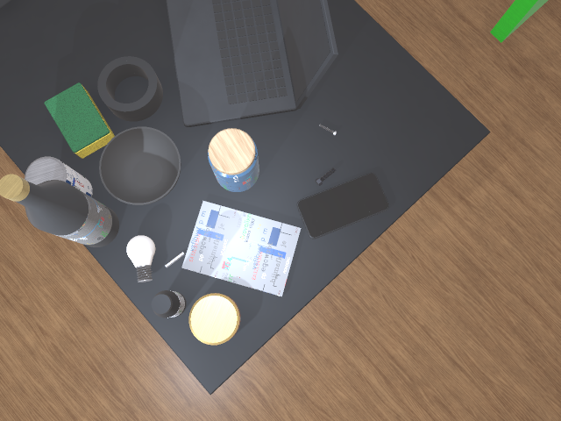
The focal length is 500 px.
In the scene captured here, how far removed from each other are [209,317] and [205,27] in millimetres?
545

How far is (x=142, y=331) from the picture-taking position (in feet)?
5.590

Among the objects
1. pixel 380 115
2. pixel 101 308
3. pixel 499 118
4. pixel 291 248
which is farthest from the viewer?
pixel 499 118

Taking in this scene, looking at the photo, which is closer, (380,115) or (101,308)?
(380,115)

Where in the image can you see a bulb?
(141,256)

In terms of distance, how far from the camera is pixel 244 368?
5.529 feet

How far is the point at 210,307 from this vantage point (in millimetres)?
829

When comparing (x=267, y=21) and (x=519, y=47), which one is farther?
(x=519, y=47)

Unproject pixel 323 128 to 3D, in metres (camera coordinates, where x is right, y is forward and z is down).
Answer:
(0.081, 0.925, -0.153)

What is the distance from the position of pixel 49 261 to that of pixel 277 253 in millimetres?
1193

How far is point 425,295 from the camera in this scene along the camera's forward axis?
5.710 feet

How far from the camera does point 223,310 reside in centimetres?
82.8

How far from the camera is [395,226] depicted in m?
1.785

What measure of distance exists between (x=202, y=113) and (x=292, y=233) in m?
0.278

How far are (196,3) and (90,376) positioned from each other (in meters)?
1.290

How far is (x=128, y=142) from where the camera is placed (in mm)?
888

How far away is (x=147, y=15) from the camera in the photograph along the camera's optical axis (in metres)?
0.968

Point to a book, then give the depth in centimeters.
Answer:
[242, 248], 87.4 centimeters

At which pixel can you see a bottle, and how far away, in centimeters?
(62, 210), 68.0 centimeters

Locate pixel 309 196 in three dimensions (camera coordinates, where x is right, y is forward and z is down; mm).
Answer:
(53, 897, -26)
